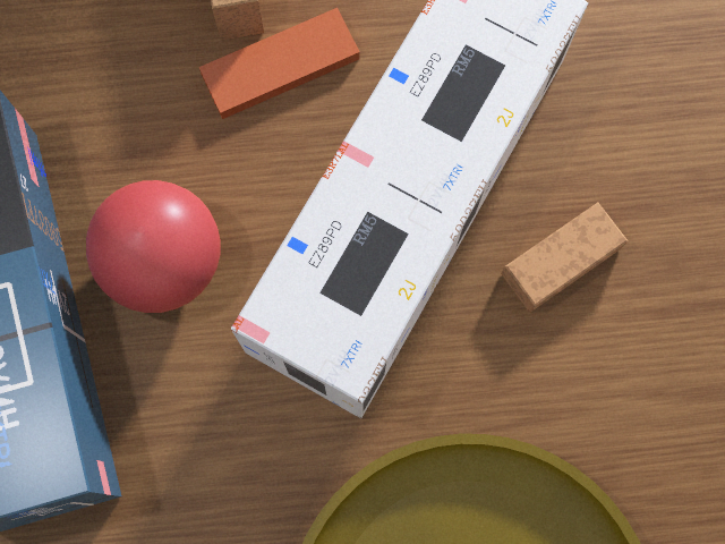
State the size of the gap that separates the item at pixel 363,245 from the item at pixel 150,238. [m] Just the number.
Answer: 0.025
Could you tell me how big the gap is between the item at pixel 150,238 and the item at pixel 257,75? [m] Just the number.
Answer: 0.047
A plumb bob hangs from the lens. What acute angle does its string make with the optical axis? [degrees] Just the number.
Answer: 13
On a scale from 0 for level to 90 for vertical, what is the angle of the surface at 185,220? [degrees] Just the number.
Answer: 38
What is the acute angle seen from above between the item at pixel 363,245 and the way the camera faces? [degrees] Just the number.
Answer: 28
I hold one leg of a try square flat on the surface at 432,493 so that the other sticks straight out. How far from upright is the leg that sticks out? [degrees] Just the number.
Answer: 0
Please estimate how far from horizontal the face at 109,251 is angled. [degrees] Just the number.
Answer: 35
